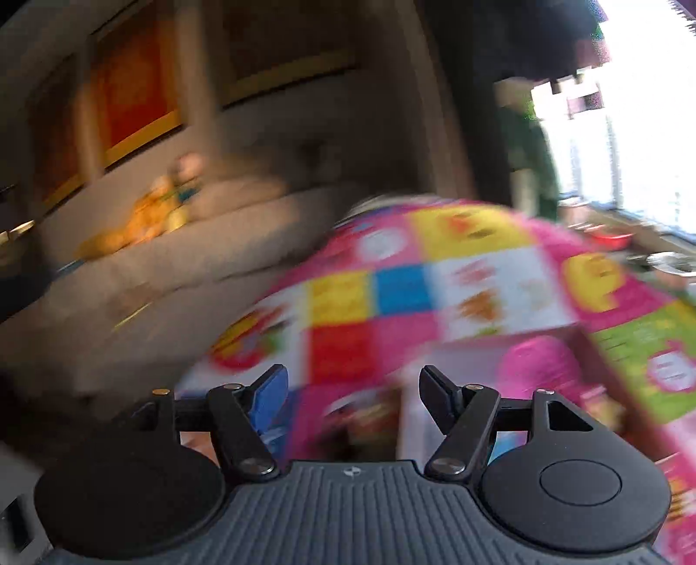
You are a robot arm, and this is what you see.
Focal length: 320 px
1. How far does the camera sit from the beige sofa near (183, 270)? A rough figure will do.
The depth is 54 inches.
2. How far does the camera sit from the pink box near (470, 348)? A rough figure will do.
The depth is 13 inches.
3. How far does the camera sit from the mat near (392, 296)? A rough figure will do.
The depth is 19 inches.
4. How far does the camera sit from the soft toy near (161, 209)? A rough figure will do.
The depth is 58 inches.
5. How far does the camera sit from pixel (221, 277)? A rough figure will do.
The depth is 53 inches.
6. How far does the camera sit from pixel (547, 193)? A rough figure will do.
The depth is 50 inches.
